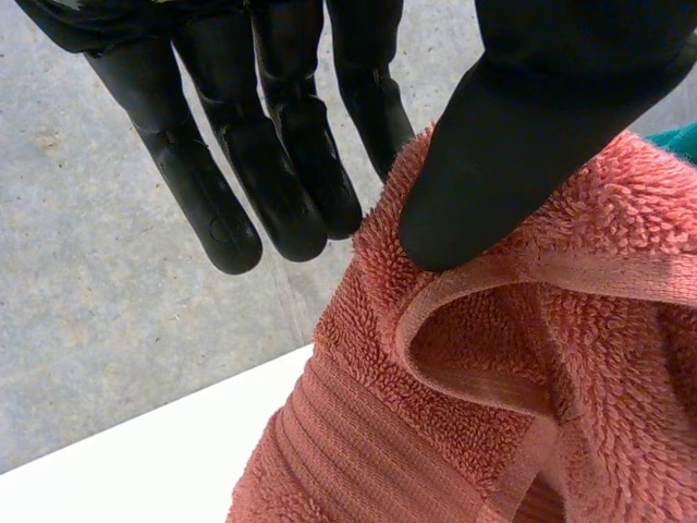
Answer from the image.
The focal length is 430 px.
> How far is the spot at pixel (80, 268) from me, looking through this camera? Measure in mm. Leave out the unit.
595
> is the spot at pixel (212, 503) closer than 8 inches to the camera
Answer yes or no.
No
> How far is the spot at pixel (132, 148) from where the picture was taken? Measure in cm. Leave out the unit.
61.1
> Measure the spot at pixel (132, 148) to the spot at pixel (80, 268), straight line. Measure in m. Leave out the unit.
0.185
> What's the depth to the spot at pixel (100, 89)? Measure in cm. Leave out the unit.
59.0
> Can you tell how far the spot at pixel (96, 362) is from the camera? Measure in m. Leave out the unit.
0.611
